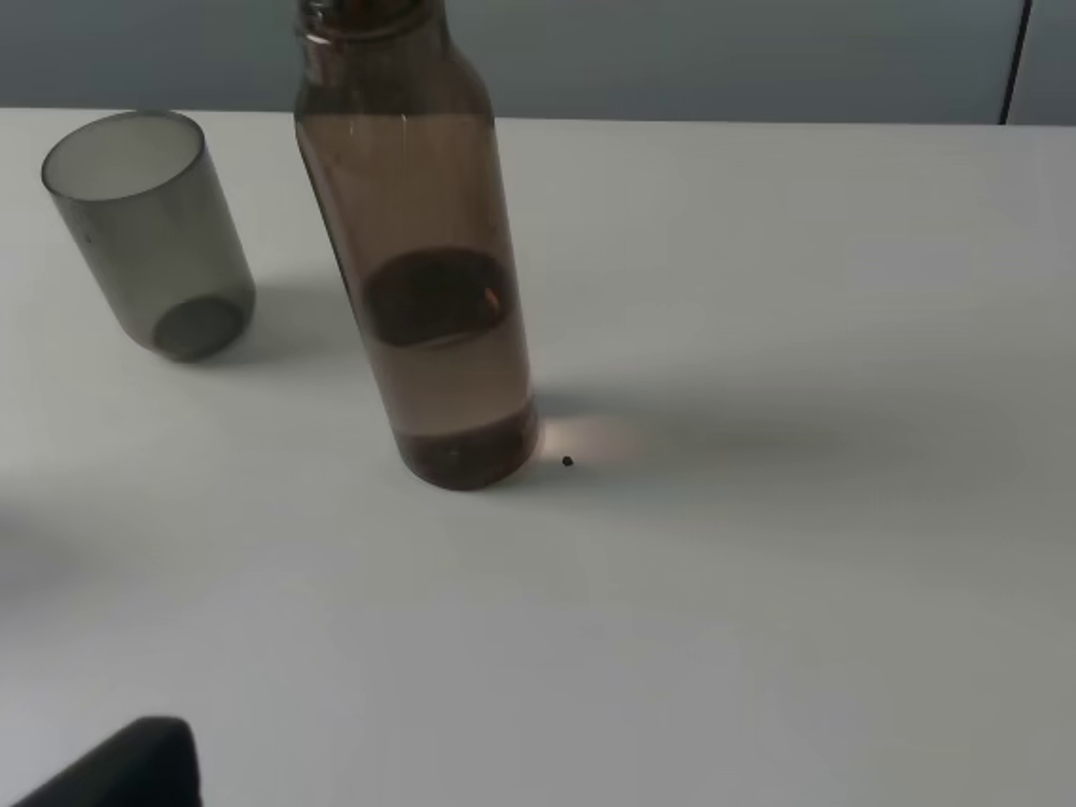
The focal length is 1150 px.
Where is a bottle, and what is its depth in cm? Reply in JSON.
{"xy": [393, 118], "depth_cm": 34.5}
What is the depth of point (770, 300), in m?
0.555
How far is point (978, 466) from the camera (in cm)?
48.3
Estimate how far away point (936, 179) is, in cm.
61.4
